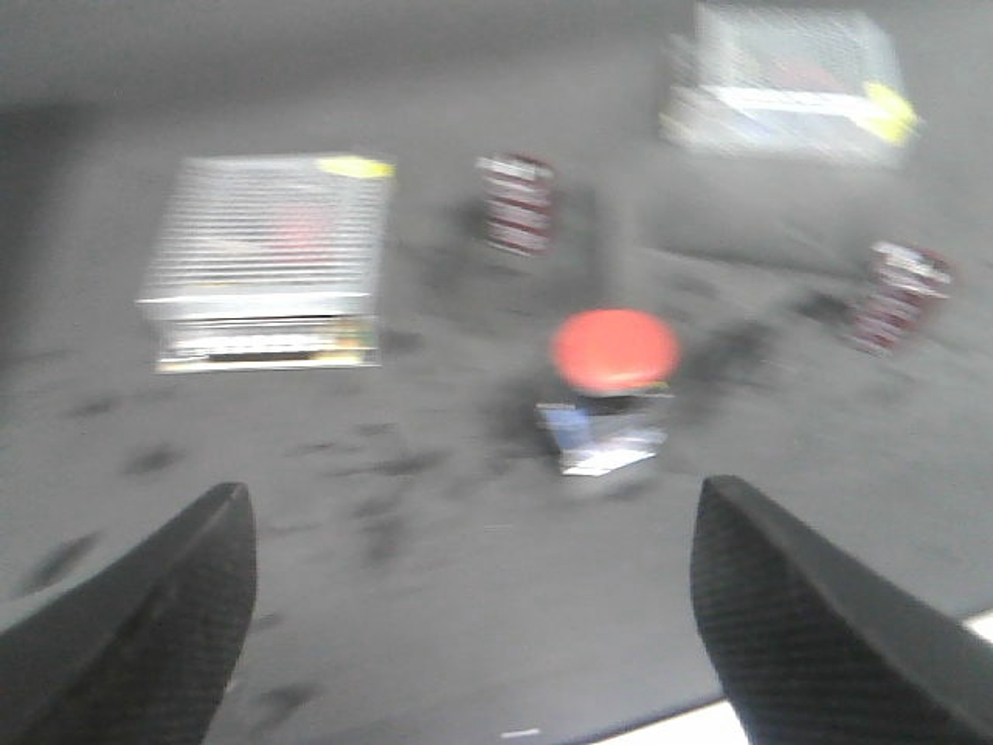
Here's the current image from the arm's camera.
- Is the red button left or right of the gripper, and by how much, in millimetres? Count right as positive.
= 55
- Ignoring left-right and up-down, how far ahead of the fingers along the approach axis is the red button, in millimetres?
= 180
